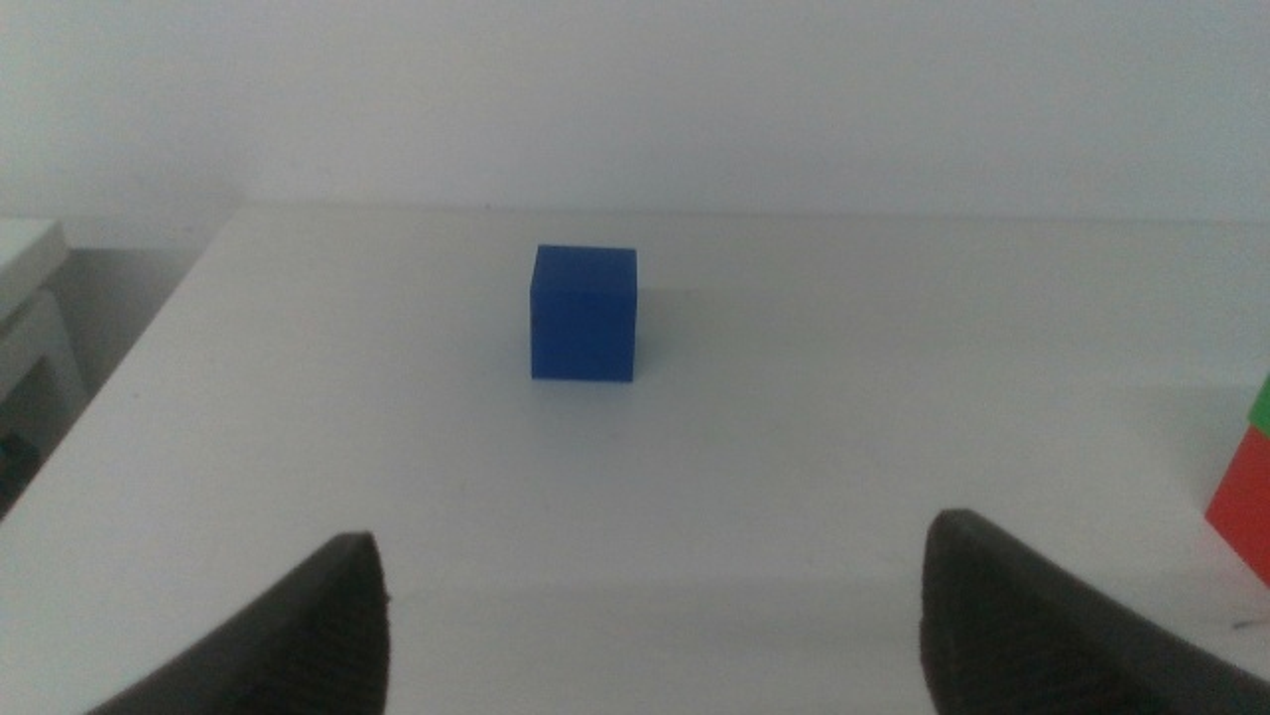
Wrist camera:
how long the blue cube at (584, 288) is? 6.6 centimeters
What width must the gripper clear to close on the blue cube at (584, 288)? 4.7 centimeters
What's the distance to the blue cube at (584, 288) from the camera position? 41.3 centimeters
